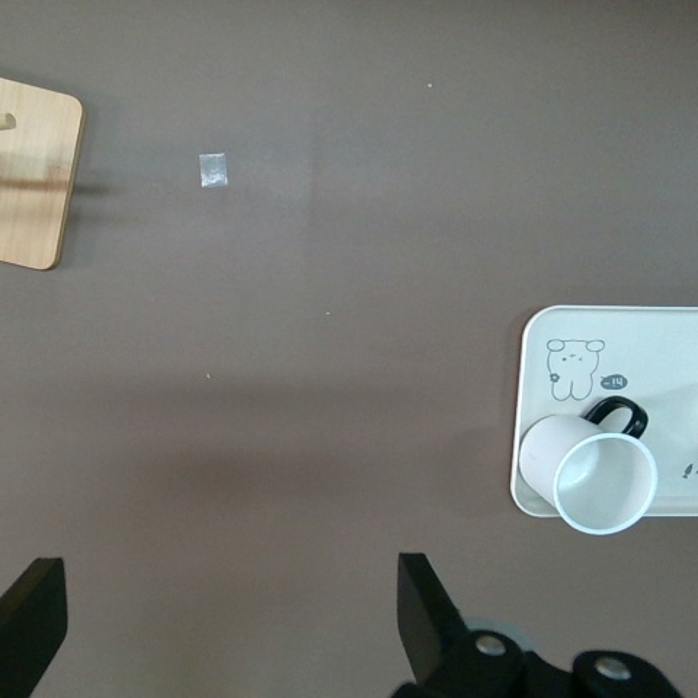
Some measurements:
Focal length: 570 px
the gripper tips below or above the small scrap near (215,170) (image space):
below
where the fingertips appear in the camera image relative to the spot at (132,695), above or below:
above
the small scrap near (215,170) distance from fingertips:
44 cm
